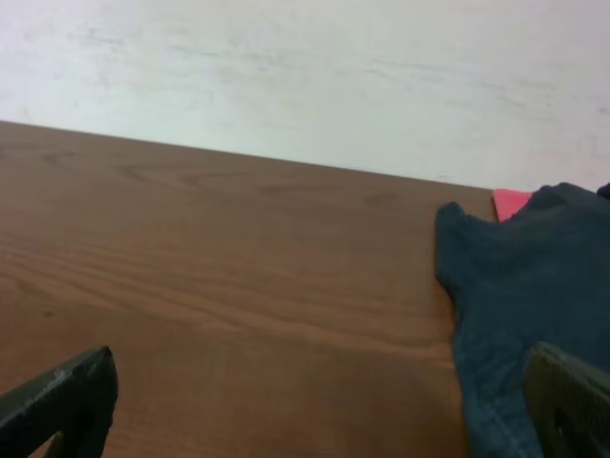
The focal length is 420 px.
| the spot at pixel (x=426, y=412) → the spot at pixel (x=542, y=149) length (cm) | 40.9 |
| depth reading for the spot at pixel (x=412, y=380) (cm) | 29.5 |
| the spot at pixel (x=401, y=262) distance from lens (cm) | 41.7 |
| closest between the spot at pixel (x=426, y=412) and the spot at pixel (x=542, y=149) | spot at pixel (x=426, y=412) |
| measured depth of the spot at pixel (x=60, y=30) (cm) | 58.9 |
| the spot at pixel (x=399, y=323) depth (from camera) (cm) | 34.1 |
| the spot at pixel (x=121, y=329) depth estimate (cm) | 31.5 |
